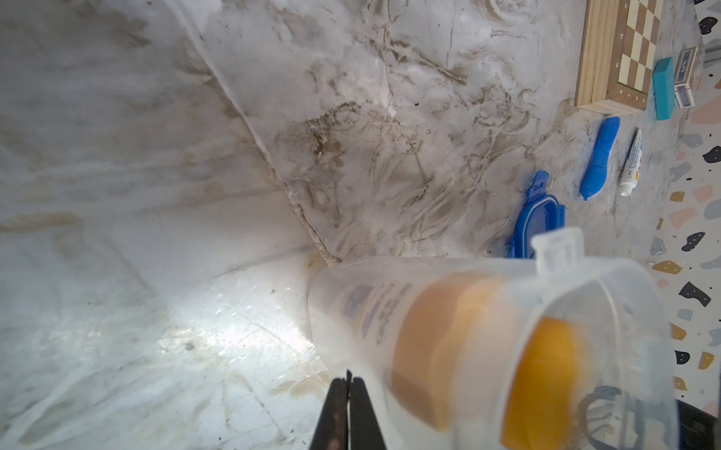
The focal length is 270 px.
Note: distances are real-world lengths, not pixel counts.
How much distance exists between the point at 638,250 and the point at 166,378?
0.763 meters

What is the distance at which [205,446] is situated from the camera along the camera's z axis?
0.150m

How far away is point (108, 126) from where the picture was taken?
11.3 cm

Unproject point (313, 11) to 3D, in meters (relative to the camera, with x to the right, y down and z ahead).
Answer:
(-0.026, -0.109, 0.154)

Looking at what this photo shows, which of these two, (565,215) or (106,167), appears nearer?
(106,167)

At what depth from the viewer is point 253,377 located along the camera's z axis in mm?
161

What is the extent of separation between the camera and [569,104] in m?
0.325

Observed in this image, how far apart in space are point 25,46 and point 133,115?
0.035 m

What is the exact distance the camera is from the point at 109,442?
125mm

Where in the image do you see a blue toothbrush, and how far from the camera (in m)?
[598, 158], 0.368 m

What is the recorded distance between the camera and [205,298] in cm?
14.1

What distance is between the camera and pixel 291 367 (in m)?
0.173

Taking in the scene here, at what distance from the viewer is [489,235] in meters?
0.272

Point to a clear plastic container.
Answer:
[333, 303]

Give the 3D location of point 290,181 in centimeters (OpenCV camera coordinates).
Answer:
(-4.0, -2.3, 15.9)

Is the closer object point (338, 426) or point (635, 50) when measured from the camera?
point (338, 426)

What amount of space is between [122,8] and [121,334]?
0.432 feet

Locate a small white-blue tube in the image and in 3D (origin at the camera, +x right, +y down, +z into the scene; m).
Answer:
(630, 164), at (0.408, -0.085, 0.434)

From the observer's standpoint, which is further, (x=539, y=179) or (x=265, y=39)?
(x=539, y=179)

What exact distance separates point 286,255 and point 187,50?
104mm
